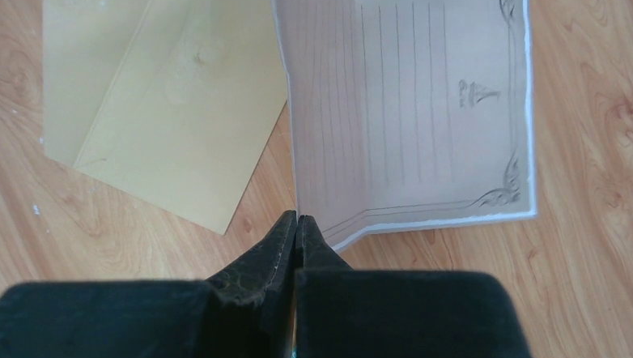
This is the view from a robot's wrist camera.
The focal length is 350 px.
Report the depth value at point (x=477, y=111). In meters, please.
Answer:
0.248 m
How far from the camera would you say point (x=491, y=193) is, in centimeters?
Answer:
25.2 cm
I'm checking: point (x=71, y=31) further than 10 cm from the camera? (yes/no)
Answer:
yes
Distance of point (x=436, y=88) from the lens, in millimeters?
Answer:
245 mm
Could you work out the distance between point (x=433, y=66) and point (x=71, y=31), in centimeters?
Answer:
24.6 cm
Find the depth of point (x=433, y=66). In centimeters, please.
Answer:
24.4 cm
